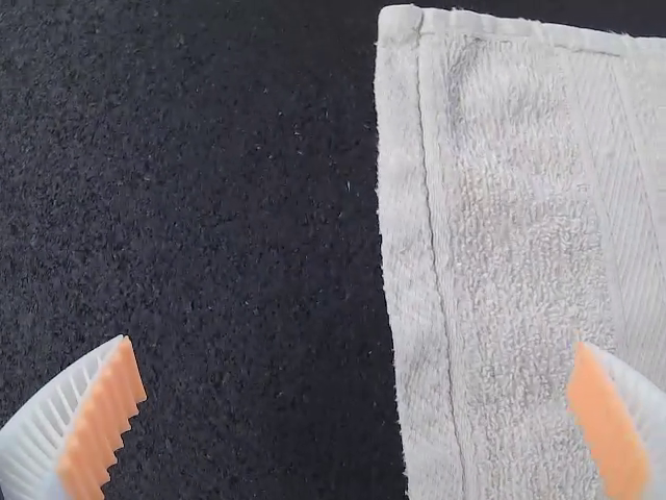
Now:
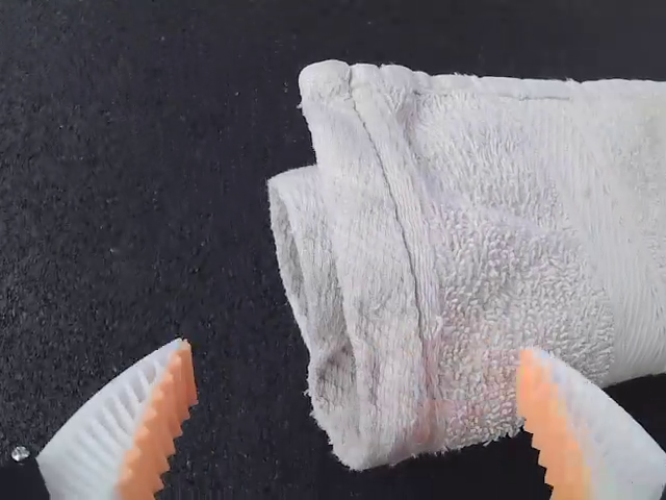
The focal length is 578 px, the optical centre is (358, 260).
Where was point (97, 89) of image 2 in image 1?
out of view
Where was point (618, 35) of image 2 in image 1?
out of view
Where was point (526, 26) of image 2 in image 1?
out of view
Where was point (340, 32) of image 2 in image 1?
out of view
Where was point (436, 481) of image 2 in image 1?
out of view
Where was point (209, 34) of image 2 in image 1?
out of view
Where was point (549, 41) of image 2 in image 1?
out of view
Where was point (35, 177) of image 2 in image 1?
out of view
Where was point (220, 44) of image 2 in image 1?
out of view
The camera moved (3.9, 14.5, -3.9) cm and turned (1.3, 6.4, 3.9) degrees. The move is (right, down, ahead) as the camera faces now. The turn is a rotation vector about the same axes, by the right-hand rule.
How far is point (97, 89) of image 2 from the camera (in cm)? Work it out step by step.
Match in image 1: out of view, so can't triangulate
Depth ≈ 16.5 cm
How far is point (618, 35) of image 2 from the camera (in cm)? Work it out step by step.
Match in image 1: out of view, so can't triangulate
Depth ≈ 20.1 cm
